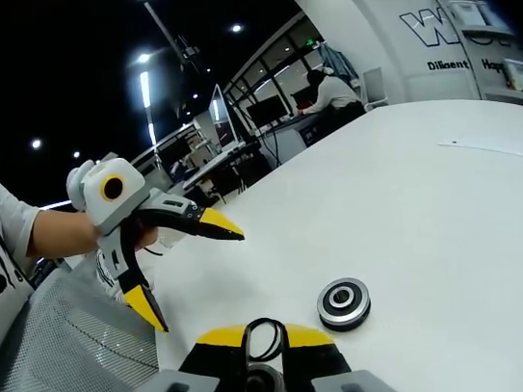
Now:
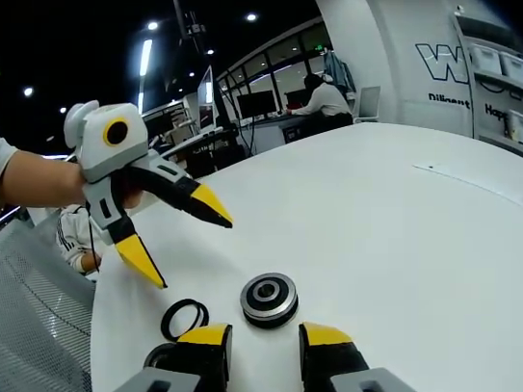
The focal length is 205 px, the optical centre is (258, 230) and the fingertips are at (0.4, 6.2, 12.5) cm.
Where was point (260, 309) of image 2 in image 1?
[337, 315]
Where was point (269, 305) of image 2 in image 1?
[345, 310]
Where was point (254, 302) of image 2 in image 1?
[331, 309]
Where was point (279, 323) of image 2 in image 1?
[355, 326]
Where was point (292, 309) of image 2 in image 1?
[366, 312]
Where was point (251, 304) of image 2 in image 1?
[328, 311]
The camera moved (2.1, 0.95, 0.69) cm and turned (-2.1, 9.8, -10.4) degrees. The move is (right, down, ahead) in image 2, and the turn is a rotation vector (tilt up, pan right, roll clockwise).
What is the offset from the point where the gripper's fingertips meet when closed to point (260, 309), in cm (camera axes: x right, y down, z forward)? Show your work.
Match in image 1: (337, 315)
Lens distortion: too large to triangulate
Depth ≈ 13.3 cm
Right of the camera ≈ 0.1 cm
Down from the camera ≈ 5.4 cm
Offset = (right, down, depth) - fingertips = (0.1, 5.4, 13.3) - (0.4, 6.2, 12.5) = (-0.3, -0.8, 0.8) cm
Between the fingers? maybe
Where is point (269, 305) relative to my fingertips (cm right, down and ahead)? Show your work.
Match in image 1: (345, 310)
Lens distortion: too large to triangulate
Depth ≈ 13.4 cm
Right of the camera ≈ 0.7 cm
Down from the camera ≈ 5.2 cm
Offset = (right, down, depth) - fingertips = (0.7, 5.2, 13.4) - (0.4, 6.2, 12.5) = (0.3, -1.0, 0.9) cm
Between the fingers? maybe
